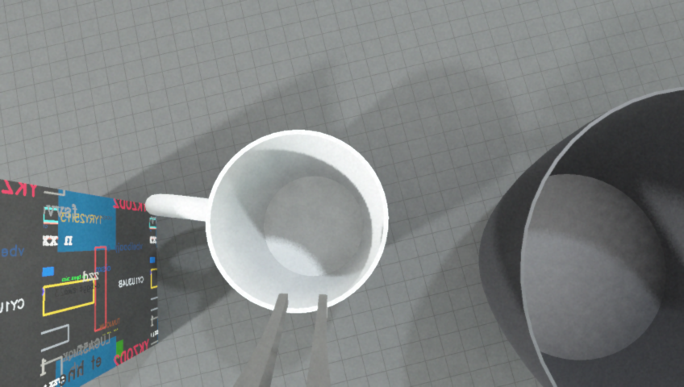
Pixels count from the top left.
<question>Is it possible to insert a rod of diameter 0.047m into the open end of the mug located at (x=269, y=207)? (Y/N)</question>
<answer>Y.</answer>
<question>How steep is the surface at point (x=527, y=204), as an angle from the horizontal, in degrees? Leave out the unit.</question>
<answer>87</answer>
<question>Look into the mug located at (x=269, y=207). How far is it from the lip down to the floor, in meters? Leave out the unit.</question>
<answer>0.075</answer>
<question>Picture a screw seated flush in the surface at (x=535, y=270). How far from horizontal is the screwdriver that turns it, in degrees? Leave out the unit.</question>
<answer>90</answer>
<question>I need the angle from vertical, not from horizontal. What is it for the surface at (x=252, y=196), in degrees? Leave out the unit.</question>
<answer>5</answer>
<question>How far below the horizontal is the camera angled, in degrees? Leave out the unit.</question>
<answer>83</answer>
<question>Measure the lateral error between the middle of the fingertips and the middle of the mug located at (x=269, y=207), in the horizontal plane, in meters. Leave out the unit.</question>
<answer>0.028</answer>
